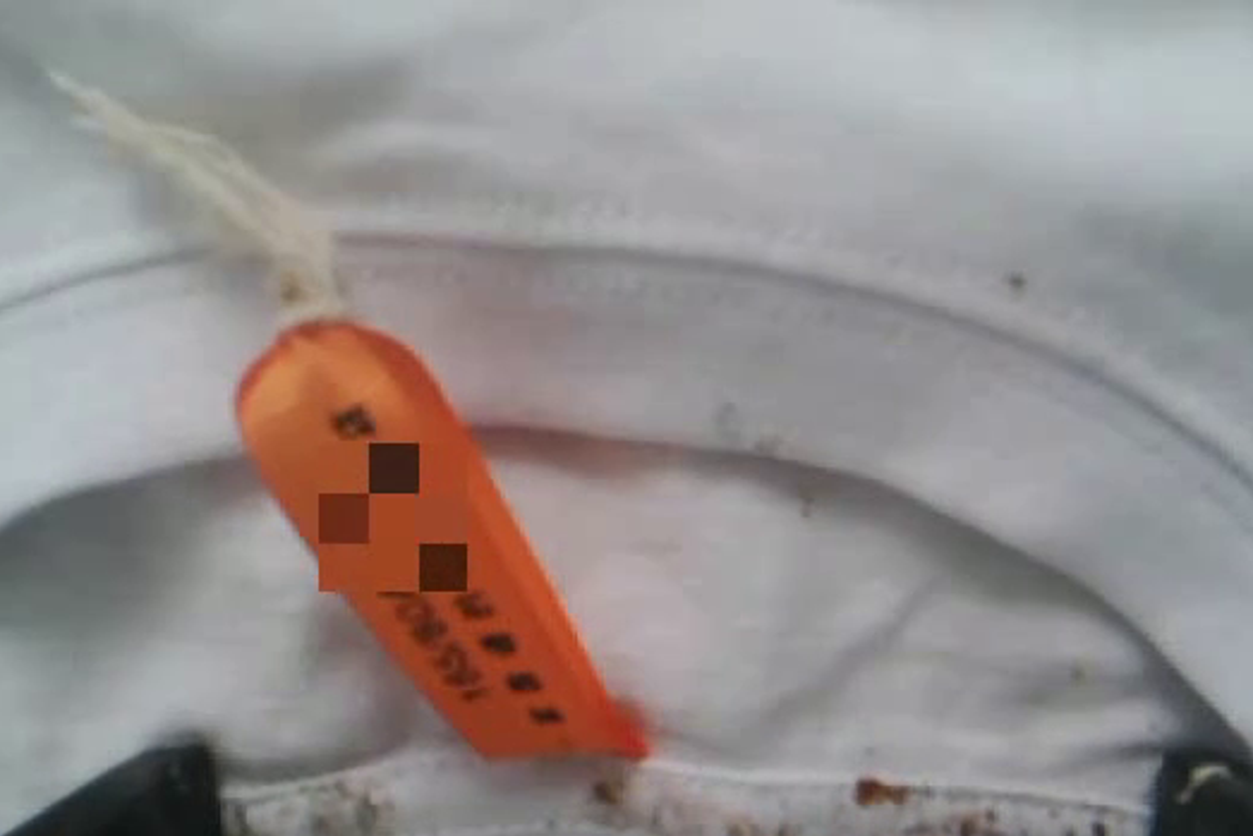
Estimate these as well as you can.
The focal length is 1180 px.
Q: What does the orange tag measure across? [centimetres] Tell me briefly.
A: The true width of the orange tag is 1.6cm.
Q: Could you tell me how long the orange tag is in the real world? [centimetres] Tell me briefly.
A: The estimated length of the orange tag is 4.7cm.
